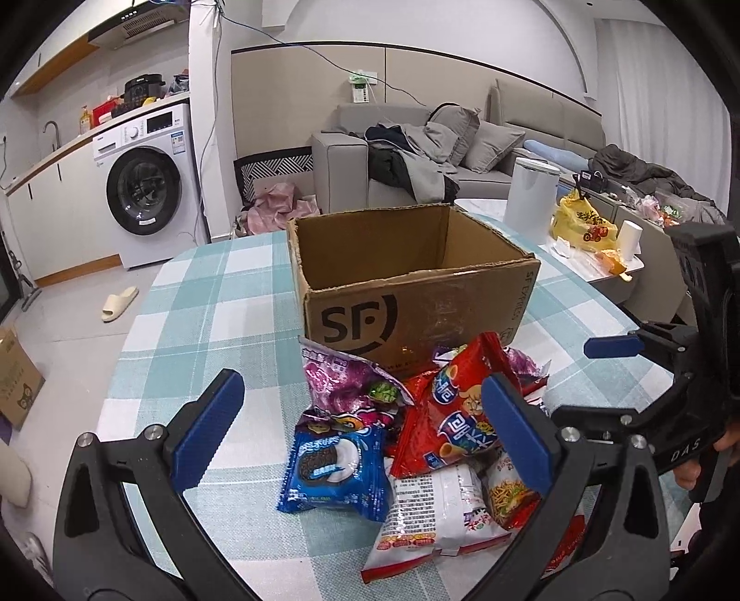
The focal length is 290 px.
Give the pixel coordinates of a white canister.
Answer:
[531,198]

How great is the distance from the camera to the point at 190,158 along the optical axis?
113.0 cm

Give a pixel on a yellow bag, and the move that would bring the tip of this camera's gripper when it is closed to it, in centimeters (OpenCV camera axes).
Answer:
[582, 227], offset (71.1, -23.7, 56.6)

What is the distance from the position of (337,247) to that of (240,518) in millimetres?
291

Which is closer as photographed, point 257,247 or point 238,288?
point 238,288

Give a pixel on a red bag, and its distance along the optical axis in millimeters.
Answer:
(453,411), 142 millimeters

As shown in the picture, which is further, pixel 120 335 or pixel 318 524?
pixel 120 335

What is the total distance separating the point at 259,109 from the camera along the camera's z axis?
4.987 ft

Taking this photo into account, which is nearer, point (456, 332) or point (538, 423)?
point (538, 423)

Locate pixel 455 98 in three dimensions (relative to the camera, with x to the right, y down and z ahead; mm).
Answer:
(738, -1512, 1787)

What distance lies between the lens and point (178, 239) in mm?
1333

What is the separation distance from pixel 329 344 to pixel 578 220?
0.949 meters

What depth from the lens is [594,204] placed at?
956 mm

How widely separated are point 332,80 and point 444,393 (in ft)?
6.626

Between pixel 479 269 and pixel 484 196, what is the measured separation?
1506mm

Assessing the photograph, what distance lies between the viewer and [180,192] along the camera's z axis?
1183 millimetres

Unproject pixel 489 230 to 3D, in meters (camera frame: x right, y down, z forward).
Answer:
(0.138, -0.065, 0.284)

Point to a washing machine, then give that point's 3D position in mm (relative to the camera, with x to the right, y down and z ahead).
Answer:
(143, 184), at (-1202, -579, 1137)

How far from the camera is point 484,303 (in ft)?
0.738

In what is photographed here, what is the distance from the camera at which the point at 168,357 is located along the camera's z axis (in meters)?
0.272

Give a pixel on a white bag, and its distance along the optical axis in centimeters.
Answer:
[440,513], 12.0 centimeters

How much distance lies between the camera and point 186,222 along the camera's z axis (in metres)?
1.301

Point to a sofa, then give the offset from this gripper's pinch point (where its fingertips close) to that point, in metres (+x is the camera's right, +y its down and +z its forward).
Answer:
(479,185), offset (0.662, -0.627, 1.301)
